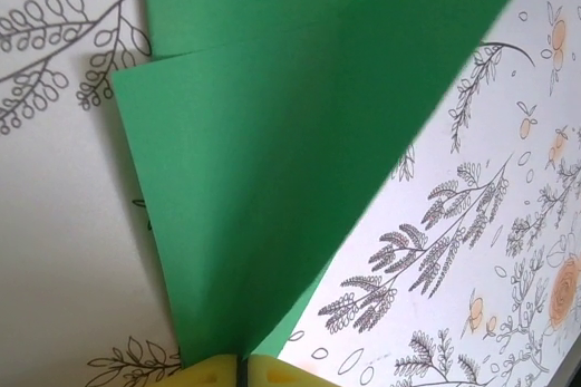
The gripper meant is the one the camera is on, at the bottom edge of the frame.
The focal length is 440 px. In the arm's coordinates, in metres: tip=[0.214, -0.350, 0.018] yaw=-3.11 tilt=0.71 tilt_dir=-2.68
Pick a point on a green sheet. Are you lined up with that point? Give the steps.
Green sheet: pixel (265, 138)
Where the gripper would land, going straight down: (230, 368)
Gap right in the picture: about 0.009 m
Gap up in the picture: about 0.050 m
Picture right, in the arm's axes = (cos(yaw), sin(yaw)) = (cos(-3.11), sin(-3.11)) = (-1.000, -0.032)
Picture up, in the arm's axes = (-sin(yaw), cos(yaw)) = (0.032, -1.000)
Move = gap right * picture right + gap up * picture up = 0.009 * (-1.000, -0.032) + 0.050 * (0.032, -1.000) = (-0.007, -0.050) m
New position = tip + move = (0.214, -0.350) + (-0.007, -0.050) = (0.207, -0.400) m
Distance to move = sqrt((-0.007)^2 + (-0.050)^2) = 0.050 m
Lined up (within 0.02 m)? 0.050 >= 0.02, so no
